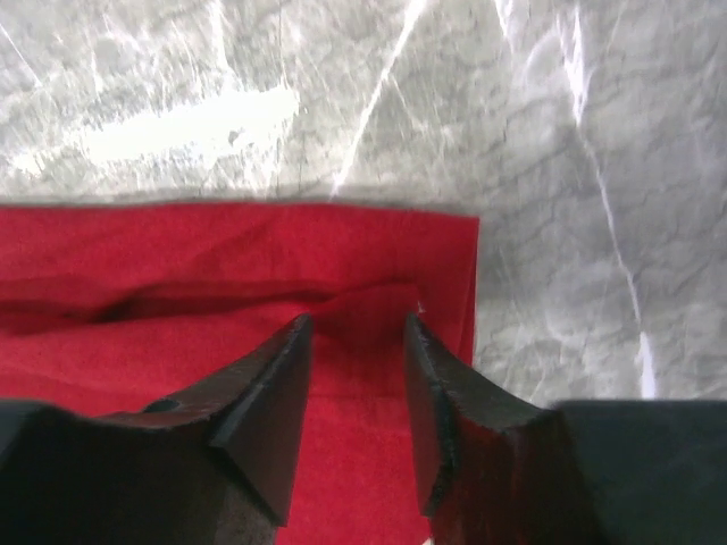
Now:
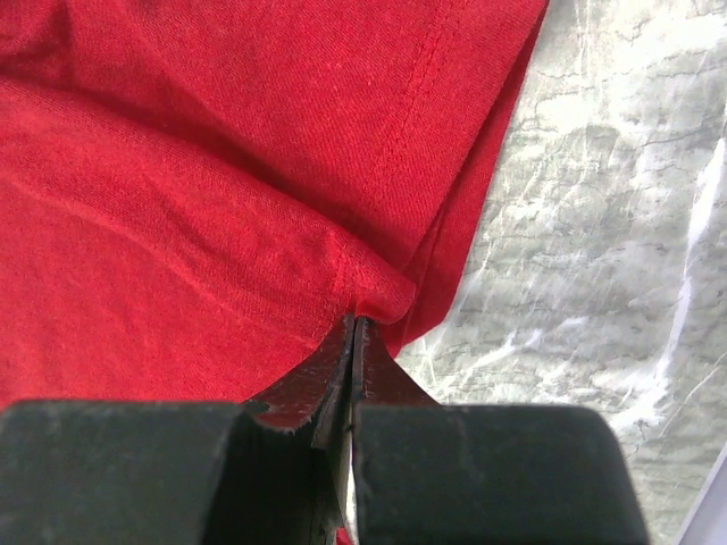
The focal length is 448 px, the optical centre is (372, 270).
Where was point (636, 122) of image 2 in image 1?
[571, 333]
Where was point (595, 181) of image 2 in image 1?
[555, 375]
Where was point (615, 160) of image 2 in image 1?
[564, 360]
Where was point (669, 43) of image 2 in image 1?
[576, 281]
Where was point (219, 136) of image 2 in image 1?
hidden
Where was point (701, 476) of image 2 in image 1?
out of view
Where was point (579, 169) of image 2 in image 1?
[539, 370]
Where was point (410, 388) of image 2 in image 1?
on the gripper
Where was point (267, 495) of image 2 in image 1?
on the gripper
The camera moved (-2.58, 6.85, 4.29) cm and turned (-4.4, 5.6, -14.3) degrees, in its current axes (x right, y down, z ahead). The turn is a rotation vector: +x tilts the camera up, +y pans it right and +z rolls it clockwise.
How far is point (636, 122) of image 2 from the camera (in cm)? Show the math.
Same point in image 1: (571, 333)
Lens distortion: small
Corrected for the turn = (571, 333) rotated by (4.4, -5.6, 14.3) degrees = (503, 337)
Parallax in y = 337 - 122 = 215 px
Pixels from centre = 337 - 270 = 67 px
Depth = (focal length * move down - pixels from centre * move ahead) / parallax = (448 * 6.85 - 67 * 4.29) / 215 = (3068.8 - 287.43) / 215 = 2781.37 / 215 = 12.9 cm
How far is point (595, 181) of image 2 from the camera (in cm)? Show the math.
Same point in image 1: (555, 375)
Lens distortion: small
Corrected for the turn = (555, 375) rotated by (4.4, -5.6, 14.3) degrees = (478, 371)
Parallax in y = 371 - 181 = 190 px
Pixels from centre = 371 - 270 = 101 px
Depth = (focal length * move down - pixels from centre * move ahead) / parallax = (448 * 6.85 - 101 * 4.29) / 190 = (3068.8 - 433.29) / 190 = 2635.51 / 190 = 13.9 cm
